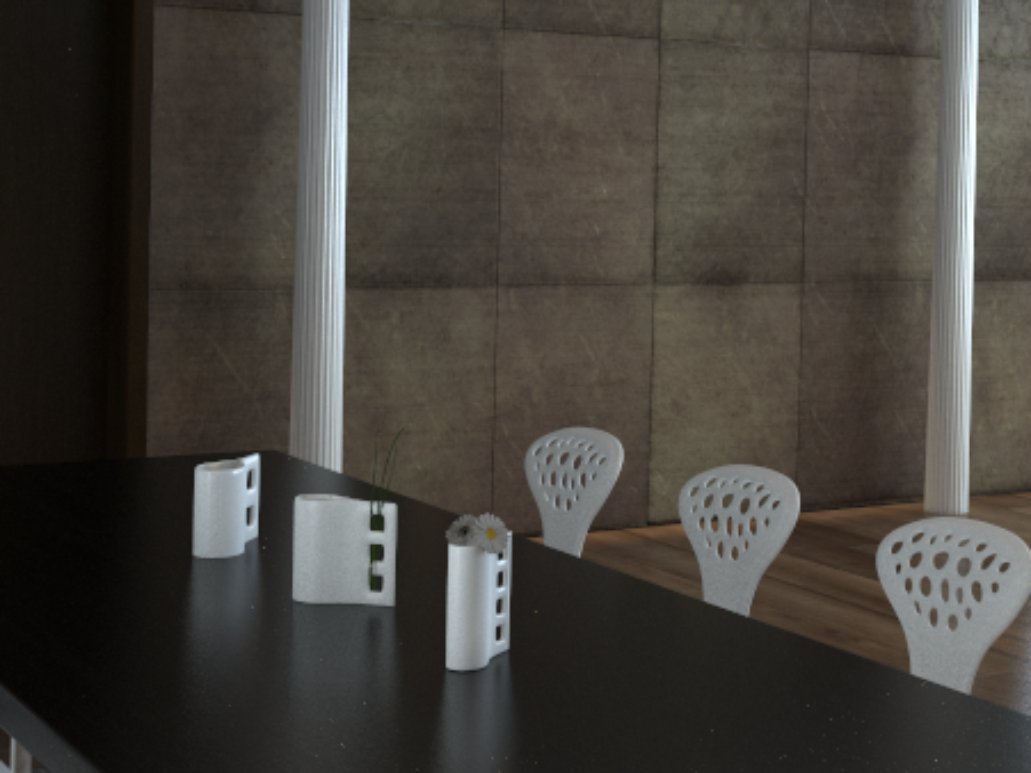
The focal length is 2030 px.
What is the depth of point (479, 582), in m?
3.038
